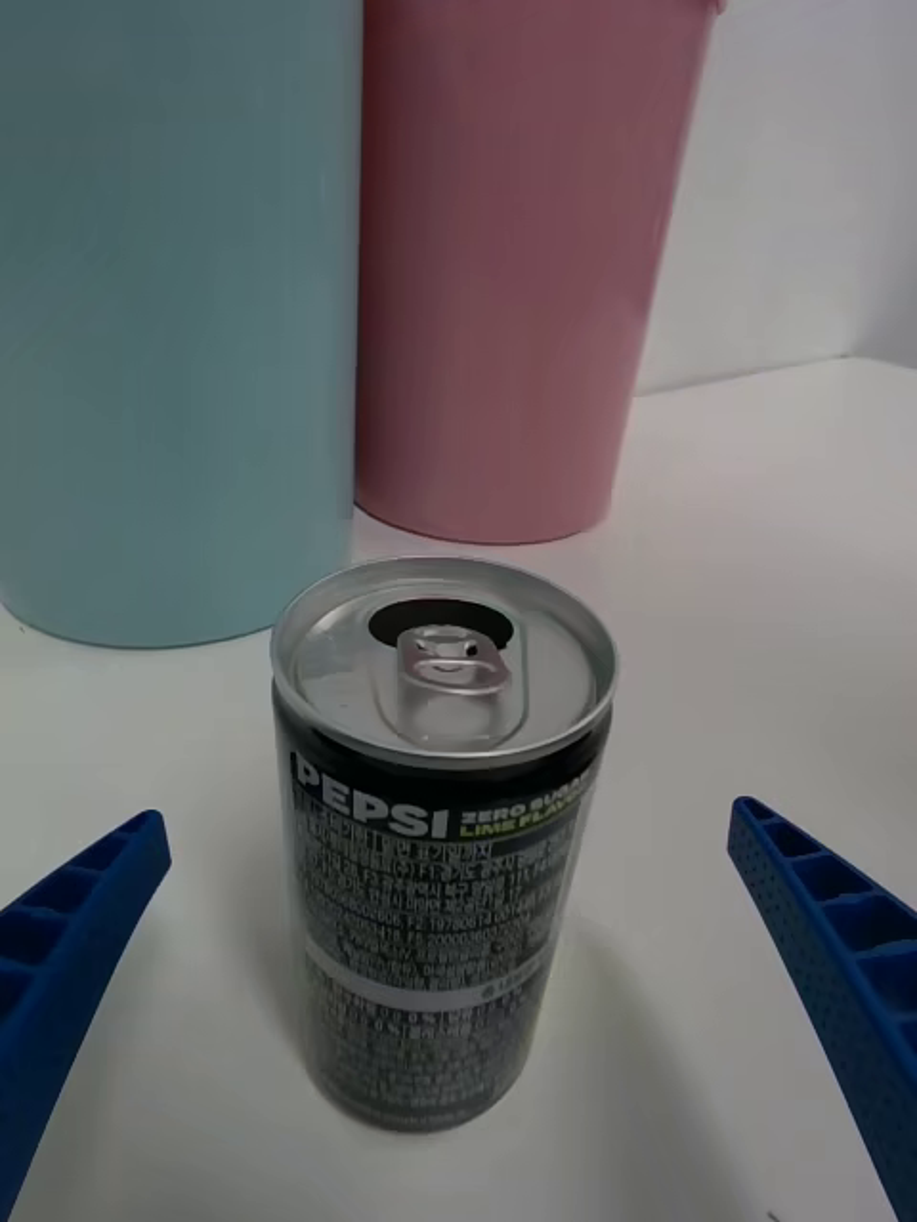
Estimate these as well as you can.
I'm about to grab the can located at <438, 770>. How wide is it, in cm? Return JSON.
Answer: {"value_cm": 4.6}
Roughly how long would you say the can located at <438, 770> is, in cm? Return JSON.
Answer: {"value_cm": 11.2}
